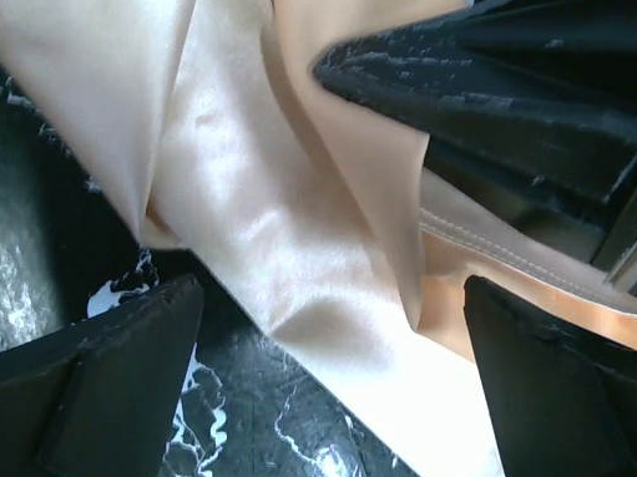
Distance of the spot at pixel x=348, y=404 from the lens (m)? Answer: 0.180
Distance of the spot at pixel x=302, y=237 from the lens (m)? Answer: 0.158
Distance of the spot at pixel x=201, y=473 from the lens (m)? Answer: 0.169
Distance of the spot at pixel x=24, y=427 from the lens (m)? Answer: 0.074
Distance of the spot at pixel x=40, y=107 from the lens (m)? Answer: 0.127
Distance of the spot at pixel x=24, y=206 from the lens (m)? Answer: 0.135
